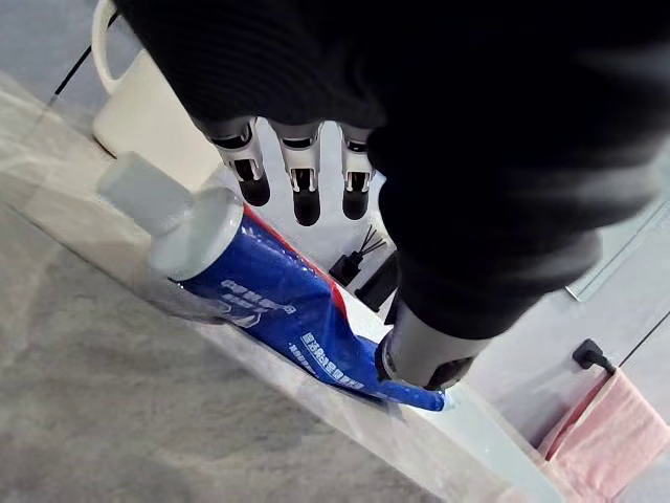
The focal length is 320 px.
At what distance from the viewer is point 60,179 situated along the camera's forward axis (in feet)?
0.42

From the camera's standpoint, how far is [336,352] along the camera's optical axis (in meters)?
0.13

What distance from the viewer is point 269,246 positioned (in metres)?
0.08

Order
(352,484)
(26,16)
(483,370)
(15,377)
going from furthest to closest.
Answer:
(483,370) > (26,16) > (352,484) > (15,377)

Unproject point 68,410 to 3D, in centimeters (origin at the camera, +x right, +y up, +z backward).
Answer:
(-7.9, -4.2, -8.8)

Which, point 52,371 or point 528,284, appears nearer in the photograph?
point 528,284

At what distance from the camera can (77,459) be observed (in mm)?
91

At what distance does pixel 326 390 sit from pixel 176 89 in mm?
113

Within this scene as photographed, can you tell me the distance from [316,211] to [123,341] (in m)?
0.11

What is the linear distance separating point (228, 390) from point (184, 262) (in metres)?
0.05

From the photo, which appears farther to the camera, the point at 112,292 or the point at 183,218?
the point at 112,292

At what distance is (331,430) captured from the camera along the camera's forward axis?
4.29 inches

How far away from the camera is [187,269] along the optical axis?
71 millimetres

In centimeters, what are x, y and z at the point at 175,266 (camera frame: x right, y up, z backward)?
(-3.9, -0.1, -7.1)

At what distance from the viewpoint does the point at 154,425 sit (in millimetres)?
93

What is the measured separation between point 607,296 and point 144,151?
0.85m

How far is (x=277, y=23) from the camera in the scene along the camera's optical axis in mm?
43

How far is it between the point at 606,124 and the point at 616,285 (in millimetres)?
842

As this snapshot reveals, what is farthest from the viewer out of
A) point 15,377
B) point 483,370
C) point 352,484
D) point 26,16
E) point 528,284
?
point 483,370

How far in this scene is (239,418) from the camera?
9.8 cm

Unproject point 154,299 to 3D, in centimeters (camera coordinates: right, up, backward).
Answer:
(-6.6, -1.3, -10.7)

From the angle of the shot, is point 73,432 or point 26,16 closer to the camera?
point 73,432

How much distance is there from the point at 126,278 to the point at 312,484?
0.310ft
